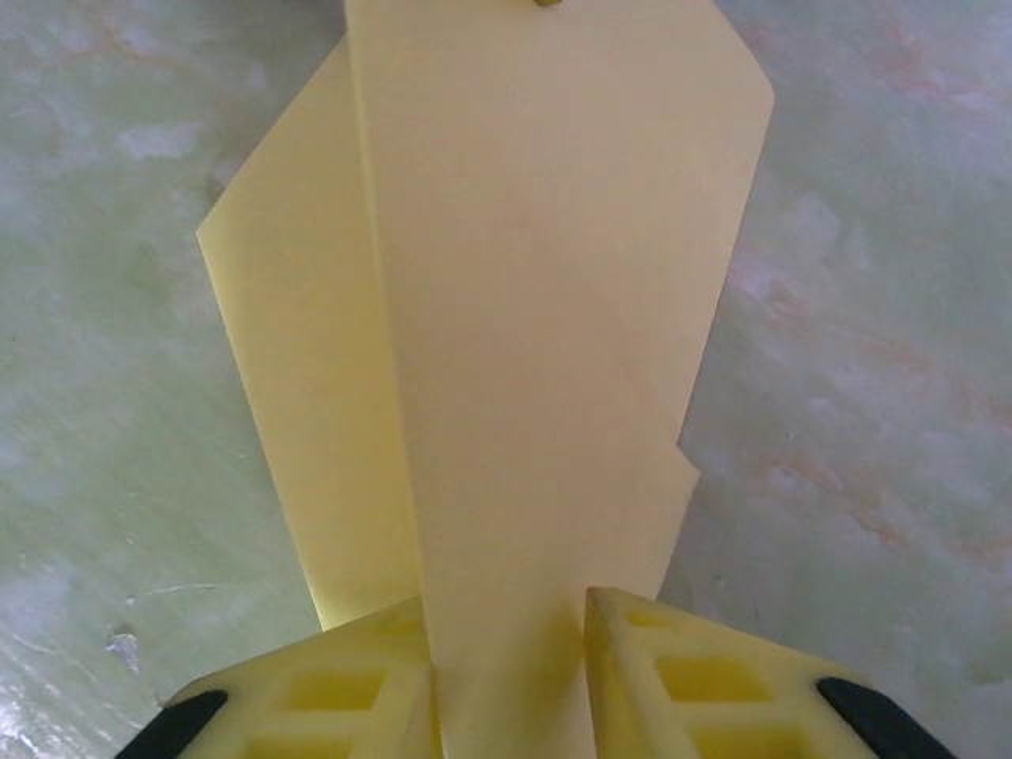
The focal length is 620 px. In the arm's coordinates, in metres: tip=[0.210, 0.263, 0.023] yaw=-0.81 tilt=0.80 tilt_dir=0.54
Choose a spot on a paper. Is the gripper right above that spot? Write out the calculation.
Paper: pixel (563, 151)
Going straight down, the gripper lands at: (507, 619)
Error right in the picture: about 0.015 m
Error up in the picture: about 0.097 m
Picture right, in the arm's axes = (cos(yaw), sin(yaw)) = (cos(-0.81), sin(-0.81)) = (0.689, -0.724)
Picture up, in the arm's axes = (-sin(yaw), cos(yaw)) = (0.724, 0.689)
Move = error right * picture right + error up * picture up = 0.015 * (0.689, -0.724) + 0.097 * (0.724, 0.689) = (0.081, 0.056) m
Target = tip + move = (0.210, 0.263) + (0.081, 0.056) = (0.291, 0.319) m
Length of the move = sqrt(0.081^2 + 0.056^2) = 0.098 m
Lined up (within 0.02 m)? 0.098 >= 0.02, so no
